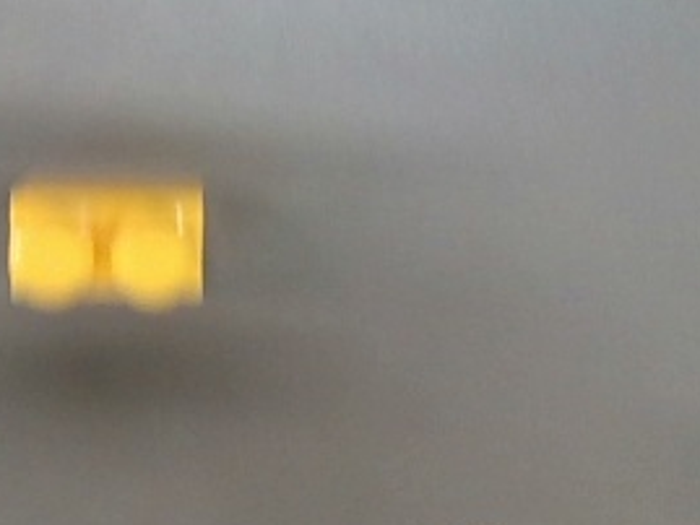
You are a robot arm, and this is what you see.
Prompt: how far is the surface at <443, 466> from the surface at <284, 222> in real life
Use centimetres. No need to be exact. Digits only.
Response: 12

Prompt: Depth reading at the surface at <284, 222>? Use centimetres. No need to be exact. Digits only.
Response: 37

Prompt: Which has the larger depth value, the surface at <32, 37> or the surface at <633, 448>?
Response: surface at <633, 448>

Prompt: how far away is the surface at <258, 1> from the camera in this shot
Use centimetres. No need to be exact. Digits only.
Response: 35

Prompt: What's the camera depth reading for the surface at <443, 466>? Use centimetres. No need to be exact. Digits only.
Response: 41

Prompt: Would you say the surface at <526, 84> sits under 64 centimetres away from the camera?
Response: yep

